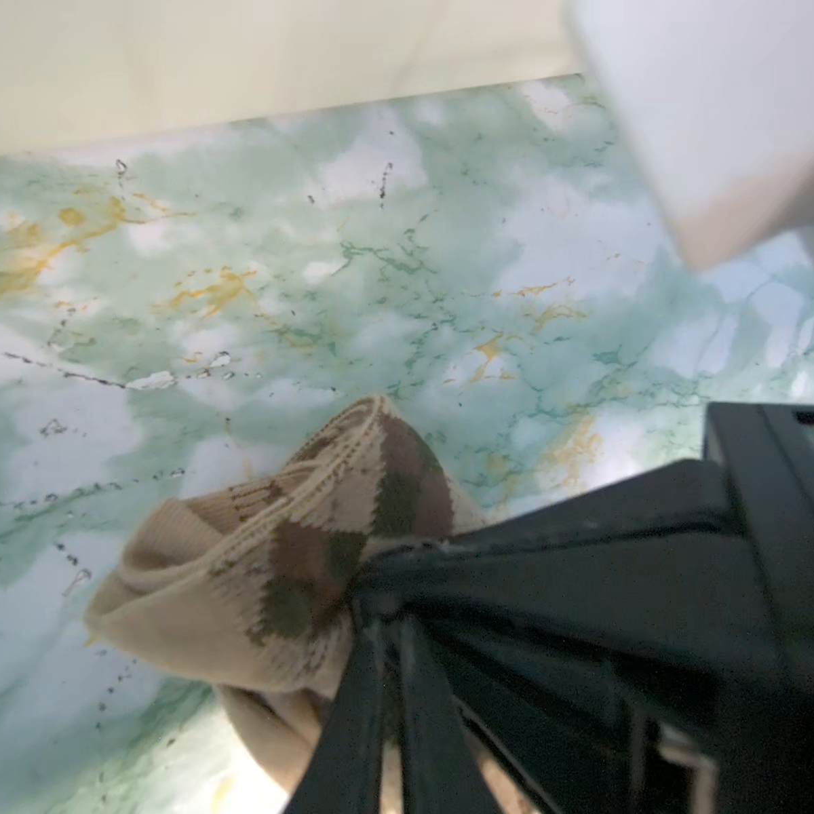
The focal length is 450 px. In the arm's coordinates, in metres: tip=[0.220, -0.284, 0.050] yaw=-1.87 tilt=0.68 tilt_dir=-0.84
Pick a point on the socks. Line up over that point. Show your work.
Socks: pixel (274, 564)
Spot straight below the gripper: (328, 579)
Offset right in the image: about -0.023 m
Offset up in the image: about 0.016 m
Image right, in the arm's axes = (cos(yaw), sin(yaw)) = (cos(-1.87), sin(-1.87)) = (-0.295, -0.956)
Image up, in the arm's axes = (-sin(yaw), cos(yaw)) = (0.956, -0.295)
Move = offset right * image right + offset up * image up = -0.023 * (-0.295, -0.956) + 0.016 * (0.956, -0.295) = (0.022, 0.017) m
Goal = tip + move = (0.220, -0.284) + (0.022, 0.017) = (0.242, -0.267) m
Distance to move = sqrt(0.022^2 + 0.017^2) = 0.028 m
Lined up before the move (within 0.02 m)? 0.028 >= 0.02, so no
